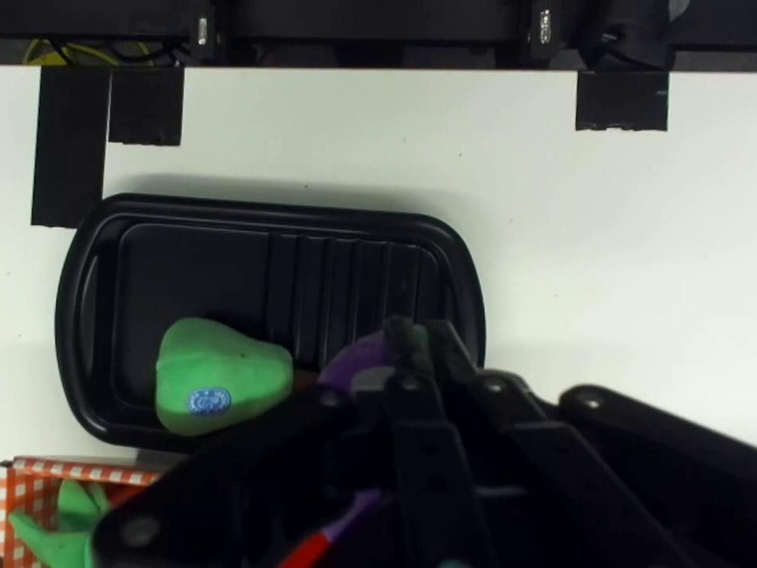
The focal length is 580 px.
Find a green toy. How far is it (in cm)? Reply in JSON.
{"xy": [220, 379], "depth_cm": 31.1}
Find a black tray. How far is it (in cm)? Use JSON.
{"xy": [188, 264], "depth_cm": 37.6}
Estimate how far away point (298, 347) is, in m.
0.365
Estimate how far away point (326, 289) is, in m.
0.362
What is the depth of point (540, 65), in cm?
35.4
